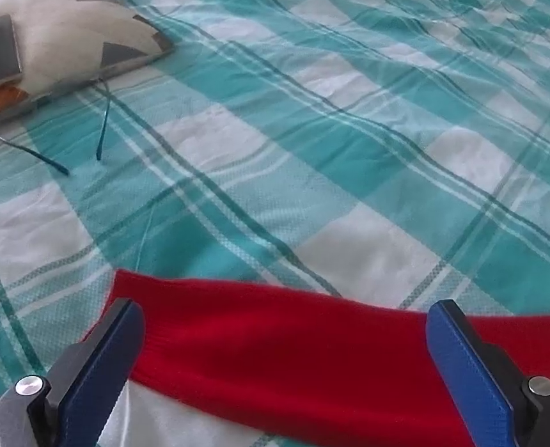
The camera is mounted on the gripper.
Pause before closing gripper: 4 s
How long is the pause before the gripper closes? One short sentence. The pause before the gripper closes is 4 s.
i need the depth for point x=412, y=227
Report lengths in centimetres. Digits only. 28.9
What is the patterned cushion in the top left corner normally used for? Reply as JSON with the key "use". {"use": "resting or supporting the head or body"}
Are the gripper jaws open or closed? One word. Open
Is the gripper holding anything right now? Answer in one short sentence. No, the jaws are apart with nothing clamped between them.
